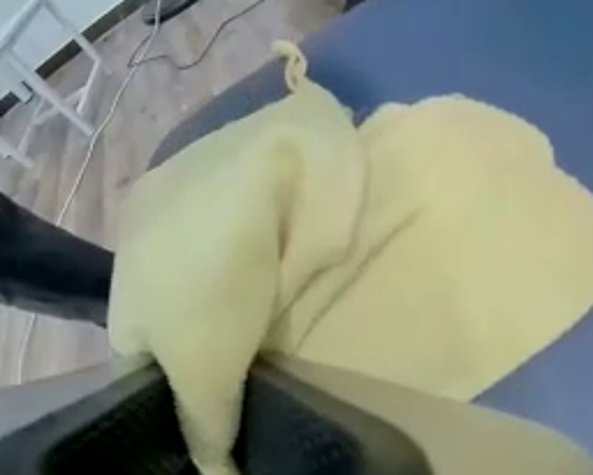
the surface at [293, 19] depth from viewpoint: 91cm.
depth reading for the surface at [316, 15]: 89cm.
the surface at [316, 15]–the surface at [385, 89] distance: 92cm.
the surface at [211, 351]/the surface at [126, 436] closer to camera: The surface at [126, 436].
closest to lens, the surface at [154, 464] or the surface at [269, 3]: The surface at [154, 464].
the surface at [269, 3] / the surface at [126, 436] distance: 123cm.
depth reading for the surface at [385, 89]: 16cm.
